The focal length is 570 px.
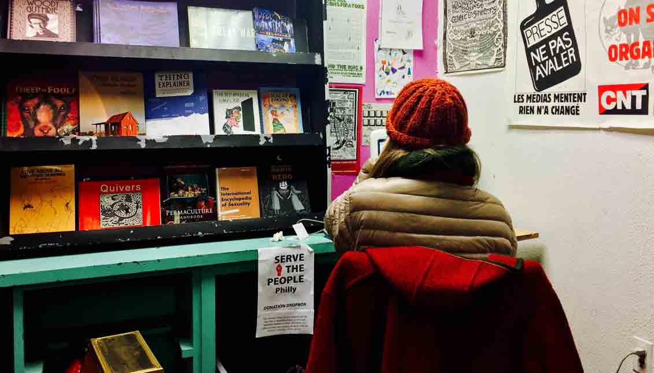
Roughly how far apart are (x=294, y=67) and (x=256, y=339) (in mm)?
1182

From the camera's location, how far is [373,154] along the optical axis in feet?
7.44

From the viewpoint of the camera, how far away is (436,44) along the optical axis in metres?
2.77

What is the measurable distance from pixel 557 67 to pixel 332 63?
3.31 feet

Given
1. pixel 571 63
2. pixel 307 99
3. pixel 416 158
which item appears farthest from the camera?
pixel 307 99

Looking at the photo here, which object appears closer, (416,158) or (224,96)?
(416,158)

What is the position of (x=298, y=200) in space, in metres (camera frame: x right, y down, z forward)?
(-0.12, 0.06, 2.32)

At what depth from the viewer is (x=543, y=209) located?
2.14m

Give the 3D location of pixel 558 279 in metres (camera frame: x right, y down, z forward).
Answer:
(0.84, 0.34, 2.07)

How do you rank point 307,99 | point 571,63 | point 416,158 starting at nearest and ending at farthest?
1. point 416,158
2. point 571,63
3. point 307,99

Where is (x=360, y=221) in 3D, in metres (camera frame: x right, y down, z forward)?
(0.07, 0.08, 1.22)

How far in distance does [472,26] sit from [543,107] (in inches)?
23.1

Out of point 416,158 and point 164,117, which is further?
point 164,117

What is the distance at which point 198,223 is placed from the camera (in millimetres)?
2047

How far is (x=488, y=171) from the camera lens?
245cm

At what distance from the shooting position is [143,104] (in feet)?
6.94

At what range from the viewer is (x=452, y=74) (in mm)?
2664

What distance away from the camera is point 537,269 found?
1094 millimetres

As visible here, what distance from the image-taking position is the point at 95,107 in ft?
6.68

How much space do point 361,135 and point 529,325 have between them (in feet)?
5.57

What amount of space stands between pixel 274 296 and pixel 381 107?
1.17 meters

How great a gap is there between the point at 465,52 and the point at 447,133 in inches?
55.7
